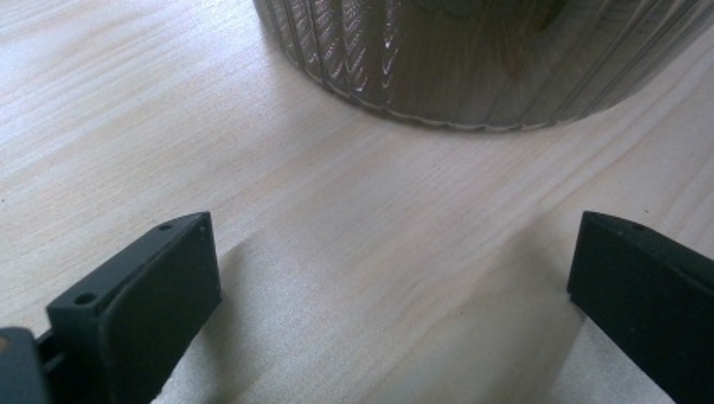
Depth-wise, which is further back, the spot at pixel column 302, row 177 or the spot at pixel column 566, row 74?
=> The spot at pixel column 302, row 177
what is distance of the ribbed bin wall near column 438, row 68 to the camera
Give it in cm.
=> 9.3 centimeters
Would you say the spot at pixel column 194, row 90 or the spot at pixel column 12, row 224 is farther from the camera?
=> The spot at pixel column 194, row 90
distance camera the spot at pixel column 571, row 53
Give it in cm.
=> 8.4 centimeters
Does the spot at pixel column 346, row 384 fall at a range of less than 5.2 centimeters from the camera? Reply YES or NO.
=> NO
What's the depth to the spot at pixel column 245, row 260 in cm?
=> 10.0 centimeters
